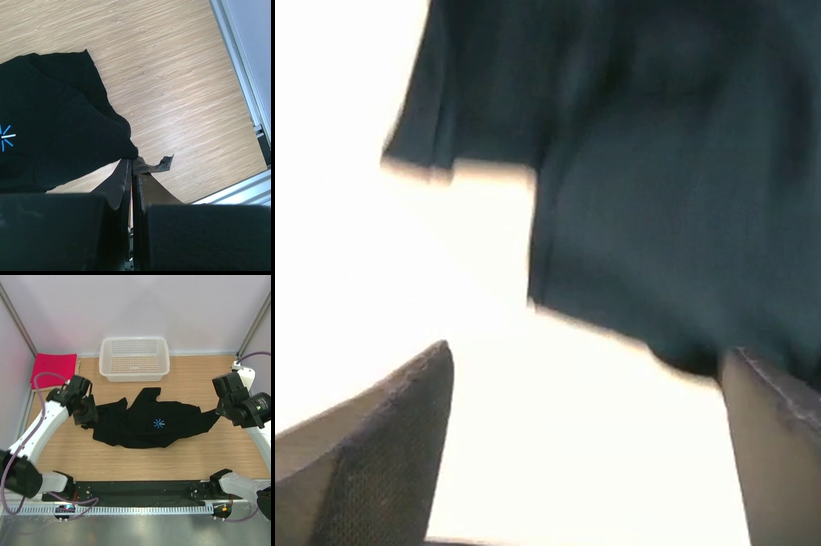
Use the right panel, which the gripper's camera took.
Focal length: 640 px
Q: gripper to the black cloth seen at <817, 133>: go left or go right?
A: right
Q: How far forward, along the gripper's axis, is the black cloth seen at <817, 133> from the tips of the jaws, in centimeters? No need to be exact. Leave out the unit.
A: 10
